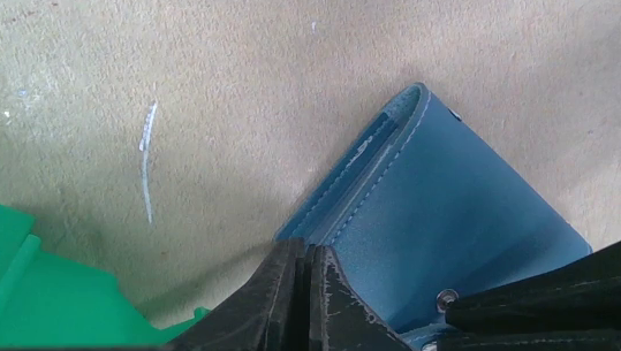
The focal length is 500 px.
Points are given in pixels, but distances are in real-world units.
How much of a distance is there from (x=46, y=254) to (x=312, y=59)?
0.095 metres

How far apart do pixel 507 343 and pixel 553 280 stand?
2.1 cm

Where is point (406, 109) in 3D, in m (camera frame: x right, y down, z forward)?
(0.032, -0.022, 0.162)

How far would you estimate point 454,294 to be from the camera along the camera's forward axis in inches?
6.65

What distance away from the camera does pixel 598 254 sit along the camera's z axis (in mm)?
123

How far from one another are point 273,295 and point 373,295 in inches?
2.67

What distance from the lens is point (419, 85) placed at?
0.529 feet

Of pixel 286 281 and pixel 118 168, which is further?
pixel 118 168

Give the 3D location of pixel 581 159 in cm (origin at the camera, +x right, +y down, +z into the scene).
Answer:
(11.3, -0.7, 19.9)

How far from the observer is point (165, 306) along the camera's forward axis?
0.160 metres

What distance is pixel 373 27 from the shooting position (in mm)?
159

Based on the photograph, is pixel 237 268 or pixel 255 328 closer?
pixel 255 328

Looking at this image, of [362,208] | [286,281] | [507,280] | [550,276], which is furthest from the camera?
[507,280]

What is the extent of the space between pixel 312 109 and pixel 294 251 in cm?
4.9

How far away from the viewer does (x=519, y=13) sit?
174 mm

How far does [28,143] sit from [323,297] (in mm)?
94

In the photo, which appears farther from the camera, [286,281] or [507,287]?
[507,287]

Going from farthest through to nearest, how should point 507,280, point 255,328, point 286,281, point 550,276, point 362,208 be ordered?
point 507,280, point 362,208, point 550,276, point 286,281, point 255,328

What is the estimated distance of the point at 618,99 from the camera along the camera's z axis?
19.9cm

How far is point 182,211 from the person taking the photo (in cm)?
15.4

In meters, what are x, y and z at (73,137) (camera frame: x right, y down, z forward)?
(-0.066, -0.011, 0.140)

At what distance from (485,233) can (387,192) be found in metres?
0.042

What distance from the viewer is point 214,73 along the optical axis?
5.81 inches
